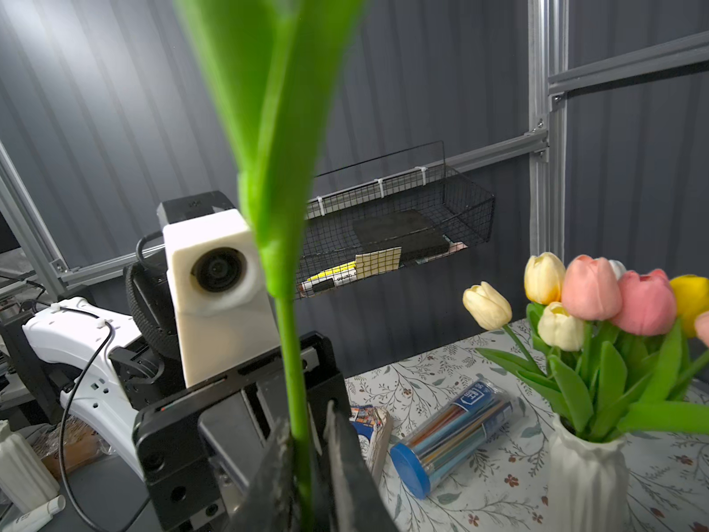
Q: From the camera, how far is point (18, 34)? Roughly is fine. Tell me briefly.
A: Somewhere near 40 cm.
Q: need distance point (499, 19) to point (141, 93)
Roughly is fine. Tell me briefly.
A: About 65 cm, straight-line.
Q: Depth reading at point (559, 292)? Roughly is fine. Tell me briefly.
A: Depth: 29 cm.
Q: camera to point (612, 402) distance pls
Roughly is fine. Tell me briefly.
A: 28 cm or so.
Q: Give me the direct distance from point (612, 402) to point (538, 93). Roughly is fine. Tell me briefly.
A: Straight line: 56 cm.
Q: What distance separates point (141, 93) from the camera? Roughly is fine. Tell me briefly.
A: 47 cm.
